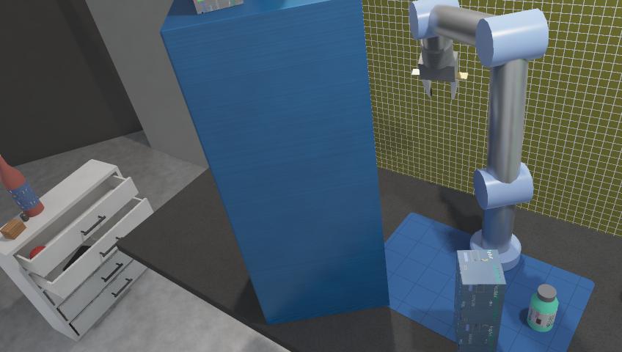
estimated depth of the bottle at pixel (543,309)	33.3 in.
distance camera to the point at (474,178)	37.1 in.
deeper of the point at (7,225) and the box at pixel (478,300)	The point at (7,225).
viewer distance to the point at (480,34)	30.5 in.
